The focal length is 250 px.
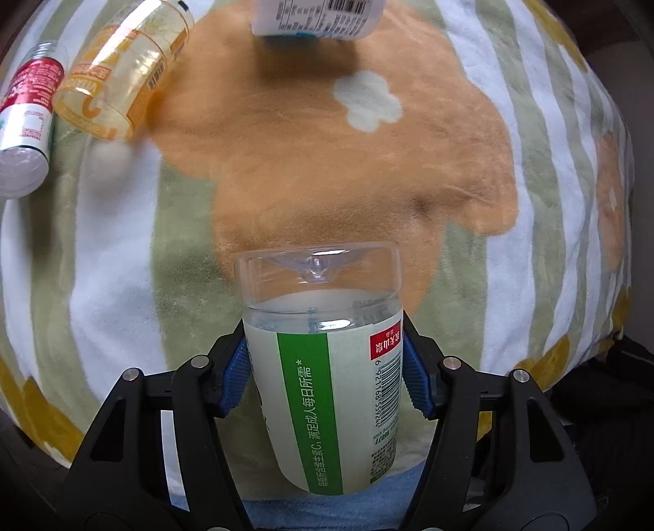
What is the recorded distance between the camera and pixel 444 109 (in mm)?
141

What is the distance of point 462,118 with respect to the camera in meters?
0.144

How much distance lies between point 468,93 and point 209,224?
20.4 centimetres

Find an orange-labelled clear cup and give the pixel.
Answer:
(123, 70)

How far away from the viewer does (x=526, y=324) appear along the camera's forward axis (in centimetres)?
15.7

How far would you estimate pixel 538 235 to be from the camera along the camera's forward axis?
0.536ft

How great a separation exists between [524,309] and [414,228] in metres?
0.129

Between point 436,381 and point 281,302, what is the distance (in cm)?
5.8

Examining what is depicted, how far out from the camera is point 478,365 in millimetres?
146

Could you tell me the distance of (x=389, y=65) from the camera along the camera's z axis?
5.32 inches

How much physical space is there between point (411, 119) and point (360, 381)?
0.146 metres

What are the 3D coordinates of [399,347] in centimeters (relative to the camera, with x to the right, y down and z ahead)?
(2.7, 3.6, 8.4)

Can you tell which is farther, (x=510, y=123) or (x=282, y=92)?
(x=510, y=123)

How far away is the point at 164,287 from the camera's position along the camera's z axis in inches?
4.20

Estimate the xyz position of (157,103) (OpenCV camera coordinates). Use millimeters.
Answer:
(-97, -84, 102)

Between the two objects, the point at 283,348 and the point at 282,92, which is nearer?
the point at 283,348

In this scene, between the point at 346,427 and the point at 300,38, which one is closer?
the point at 346,427

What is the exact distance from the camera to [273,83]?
12.0cm
